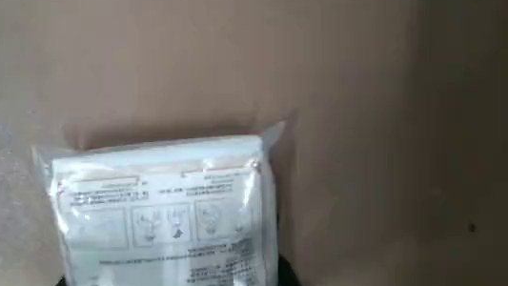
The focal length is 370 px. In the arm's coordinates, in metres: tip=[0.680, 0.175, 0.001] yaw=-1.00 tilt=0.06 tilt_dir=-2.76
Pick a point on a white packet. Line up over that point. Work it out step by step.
White packet: at (169, 244)
Spot straight below the gripper: (184, 269)
Offset right in the picture ≈ -0.001 m
Offset up in the picture ≈ 0.029 m
Picture right, in the arm's axes = (cos(yaw), sin(yaw)) = (cos(-1.00), sin(-1.00)) = (0.540, -0.841)
Picture up, in the arm's axes = (-sin(yaw), cos(yaw)) = (0.841, 0.540)
Move = offset right × picture right + offset up × picture up = -0.001 × (0.540, -0.841) + 0.029 × (0.841, 0.540) = (0.024, 0.017) m
New position = tip + move = (0.680, 0.175) + (0.024, 0.017) = (0.704, 0.192) m
Distance to move = √(0.024² + 0.017²) = 0.029 m
Lined up before the move (within 0.02 m)? 0.029 ≥ 0.02, so no
